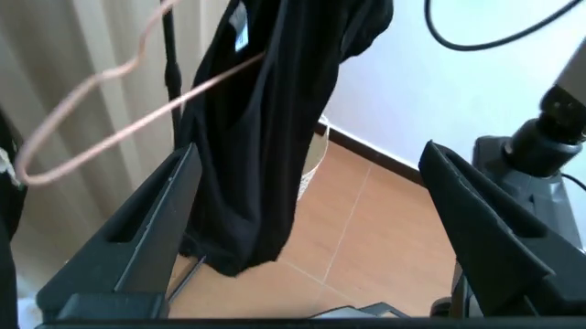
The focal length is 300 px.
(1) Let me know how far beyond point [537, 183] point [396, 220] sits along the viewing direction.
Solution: Approx. 1.027 m.
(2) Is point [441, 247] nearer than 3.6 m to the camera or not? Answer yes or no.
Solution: Yes.
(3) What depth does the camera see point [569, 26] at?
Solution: Approx. 1.028 m.
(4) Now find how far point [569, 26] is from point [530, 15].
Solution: Approx. 0.121 m.
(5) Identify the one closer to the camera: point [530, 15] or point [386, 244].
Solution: Point [530, 15].
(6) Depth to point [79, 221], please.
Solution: Approx. 0.924 m.
